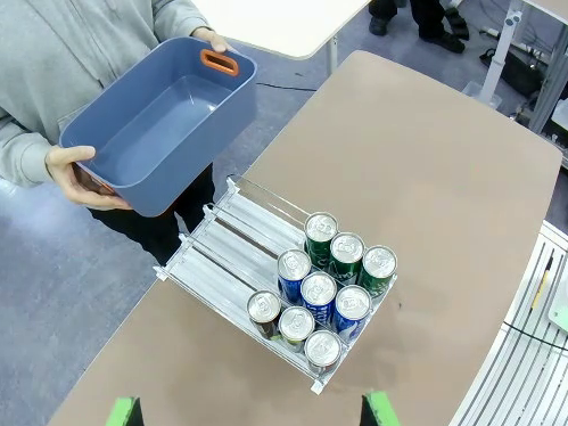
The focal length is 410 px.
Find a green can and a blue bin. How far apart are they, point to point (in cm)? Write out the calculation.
Green can: at (379, 260), depth ≈ 58.4 cm
Blue bin: at (158, 124), depth ≈ 66.2 cm
Difference across the image ≈ 42.1 cm
Depth difference = 66.2 - 58.4 = 7.8 cm
Total distance = sqrt(difference across the image^2 + depth difference^2) = sqrt(42.1^2 + 7.8^2) = 42.8 cm
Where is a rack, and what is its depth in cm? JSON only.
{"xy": [224, 261], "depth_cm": 77.4}
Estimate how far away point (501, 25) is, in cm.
213.3
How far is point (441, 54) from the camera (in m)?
2.090
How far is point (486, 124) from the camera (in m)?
0.804
